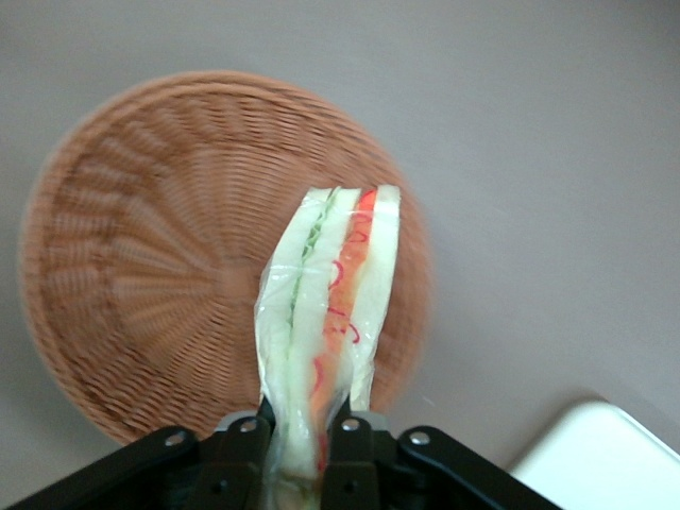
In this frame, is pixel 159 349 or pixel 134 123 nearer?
pixel 134 123

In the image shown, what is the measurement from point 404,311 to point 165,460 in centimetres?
21.4

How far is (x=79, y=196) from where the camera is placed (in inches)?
11.80

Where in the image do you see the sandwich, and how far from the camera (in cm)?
[332, 308], 14.5 cm

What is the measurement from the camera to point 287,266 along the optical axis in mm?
156

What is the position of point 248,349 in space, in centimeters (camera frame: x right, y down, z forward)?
(-7.8, 7.3, 33.9)

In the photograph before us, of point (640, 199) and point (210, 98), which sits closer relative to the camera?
point (210, 98)

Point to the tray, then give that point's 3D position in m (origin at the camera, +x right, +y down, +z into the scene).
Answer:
(594, 458), at (0.218, 0.172, 0.355)

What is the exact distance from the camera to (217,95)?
277mm

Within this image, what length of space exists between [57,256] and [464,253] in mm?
313

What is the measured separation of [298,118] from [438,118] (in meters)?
0.11

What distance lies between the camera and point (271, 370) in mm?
133

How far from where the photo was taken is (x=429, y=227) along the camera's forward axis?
1.092ft

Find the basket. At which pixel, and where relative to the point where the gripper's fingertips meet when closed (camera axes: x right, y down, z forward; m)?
(149,267), offset (-0.145, -0.047, 0.171)

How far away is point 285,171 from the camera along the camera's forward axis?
12.53 inches

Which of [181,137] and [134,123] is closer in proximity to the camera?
[134,123]

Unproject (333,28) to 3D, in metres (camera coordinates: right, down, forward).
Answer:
(-0.008, -0.178, 0.313)

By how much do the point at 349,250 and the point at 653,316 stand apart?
315 millimetres

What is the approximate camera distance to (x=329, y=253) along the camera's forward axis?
0.519 ft

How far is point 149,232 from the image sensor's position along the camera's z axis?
1.083 ft
